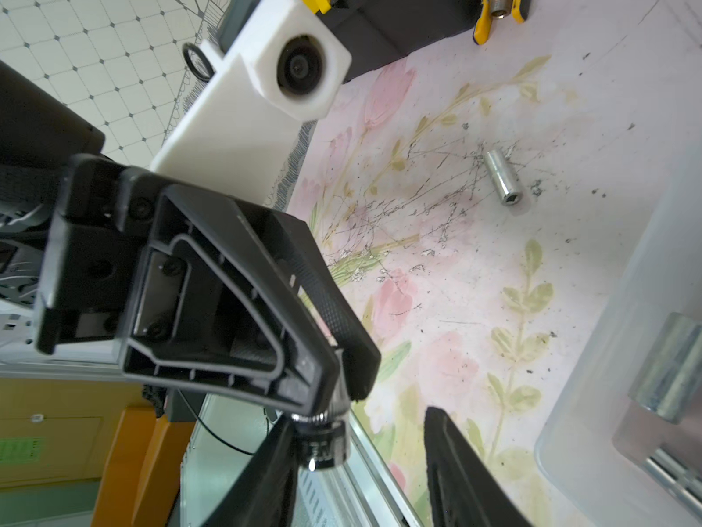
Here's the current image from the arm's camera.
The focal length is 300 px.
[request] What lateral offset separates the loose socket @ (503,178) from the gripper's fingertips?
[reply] From here, 4.6 in right.
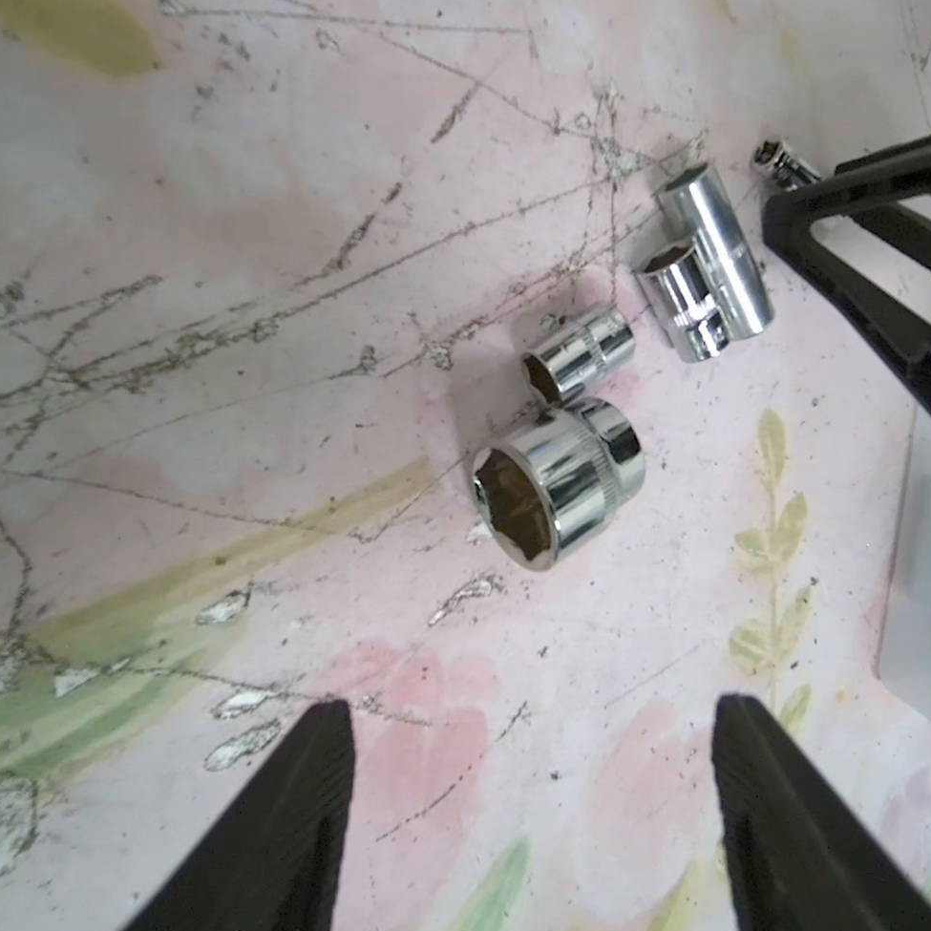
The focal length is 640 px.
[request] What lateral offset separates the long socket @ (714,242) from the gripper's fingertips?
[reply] From here, 2.0 in right.
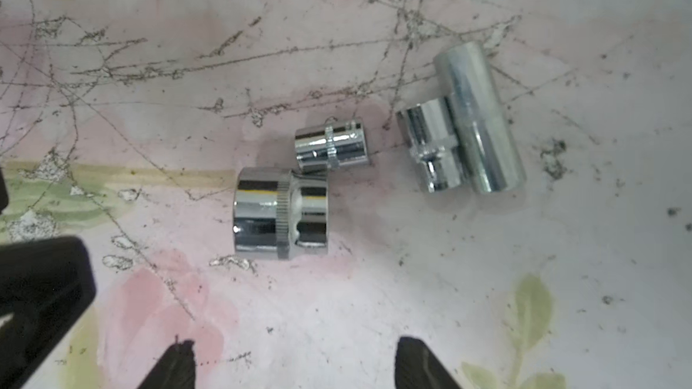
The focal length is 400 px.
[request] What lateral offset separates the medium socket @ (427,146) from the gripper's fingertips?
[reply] From here, 1.8 in right.
